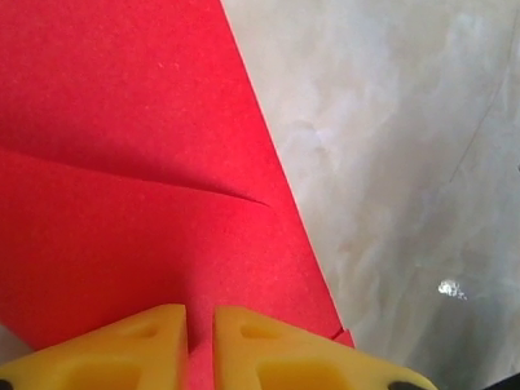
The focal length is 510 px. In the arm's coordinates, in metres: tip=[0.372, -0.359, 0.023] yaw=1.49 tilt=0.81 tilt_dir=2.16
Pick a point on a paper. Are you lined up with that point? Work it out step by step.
Paper: at (49, 127)
Where the gripper would land if lowered vertically: (191, 325)
Error right in the picture ≈ -0.028 m
Error up in the picture ≈ 0.036 m
Picture right, in the arm's axes = (cos(yaw), sin(yaw)) = (cos(1.49), sin(1.49)) = (0.081, 0.997)
Picture up, in the arm's axes = (-sin(yaw), cos(yaw)) = (-0.997, 0.081)
Move = error right × picture right + error up × picture up = -0.028 × (0.081, 0.997) + 0.036 × (-0.997, 0.081) = (-0.038, -0.025) m
Target = tip + move = (0.372, -0.359) + (-0.038, -0.025) = (0.334, -0.384) m
Length of the move = √((-0.038)² + (-0.025)²) = 0.045 m
Lined up (within 0.02 m)? 0.045 ≥ 0.02, so no
